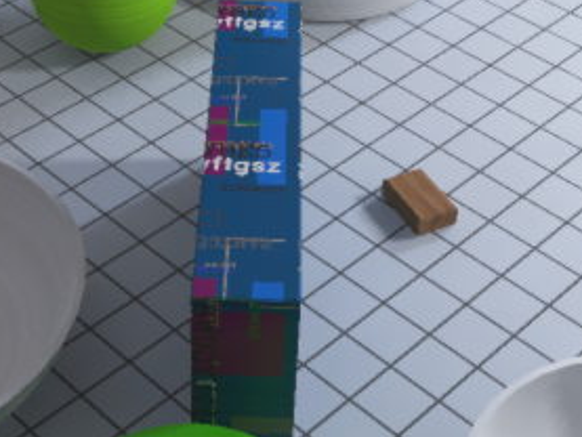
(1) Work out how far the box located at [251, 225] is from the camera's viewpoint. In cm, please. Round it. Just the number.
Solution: 46
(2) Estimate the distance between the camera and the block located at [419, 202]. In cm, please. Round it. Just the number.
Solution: 60
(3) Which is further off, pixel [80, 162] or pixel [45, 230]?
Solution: pixel [80, 162]
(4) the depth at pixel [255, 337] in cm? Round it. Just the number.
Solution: 45
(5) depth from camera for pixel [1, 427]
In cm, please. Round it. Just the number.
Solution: 51
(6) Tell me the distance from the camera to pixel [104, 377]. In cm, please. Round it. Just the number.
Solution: 53
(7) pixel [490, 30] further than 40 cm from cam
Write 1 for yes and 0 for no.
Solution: 1
